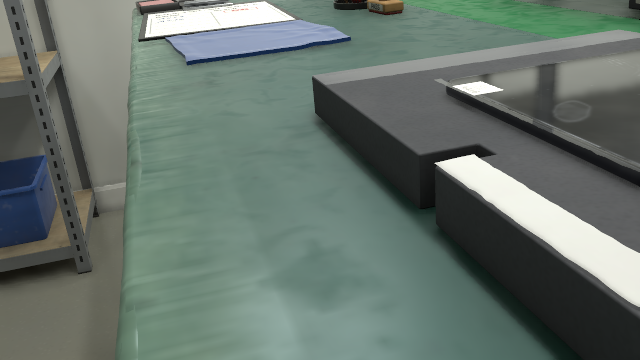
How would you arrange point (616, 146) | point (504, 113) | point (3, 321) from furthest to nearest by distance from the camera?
point (3, 321) > point (504, 113) > point (616, 146)

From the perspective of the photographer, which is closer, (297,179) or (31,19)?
(297,179)

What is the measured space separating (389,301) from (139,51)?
0.62 metres

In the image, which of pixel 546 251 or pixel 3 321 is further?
pixel 3 321

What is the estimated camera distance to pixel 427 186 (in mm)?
271

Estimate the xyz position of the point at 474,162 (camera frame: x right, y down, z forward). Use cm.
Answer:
(6.4, -0.7, 24.8)

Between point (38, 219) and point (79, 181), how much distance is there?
1.274 feet

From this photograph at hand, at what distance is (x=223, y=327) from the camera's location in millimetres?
205

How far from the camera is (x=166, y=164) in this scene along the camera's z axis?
35.9cm

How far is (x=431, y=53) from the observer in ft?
1.93

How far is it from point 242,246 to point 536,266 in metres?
0.12

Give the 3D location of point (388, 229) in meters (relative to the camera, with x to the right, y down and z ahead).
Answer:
(0.030, 0.021, 0.260)

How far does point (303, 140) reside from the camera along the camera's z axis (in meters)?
0.38

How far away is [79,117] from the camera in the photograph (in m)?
2.09

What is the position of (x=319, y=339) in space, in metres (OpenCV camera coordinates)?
(0.000, 0.052, 0.195)

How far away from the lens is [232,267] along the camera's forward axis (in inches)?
9.52

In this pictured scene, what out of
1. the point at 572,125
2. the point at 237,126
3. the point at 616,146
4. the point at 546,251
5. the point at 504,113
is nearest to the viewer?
the point at 546,251

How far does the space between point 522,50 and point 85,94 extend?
1.90 m

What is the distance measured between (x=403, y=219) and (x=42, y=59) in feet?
6.07

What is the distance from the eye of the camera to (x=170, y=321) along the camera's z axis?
211 mm

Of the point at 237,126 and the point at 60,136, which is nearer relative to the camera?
the point at 237,126

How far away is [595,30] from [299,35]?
326 mm

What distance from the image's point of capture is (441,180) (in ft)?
0.81
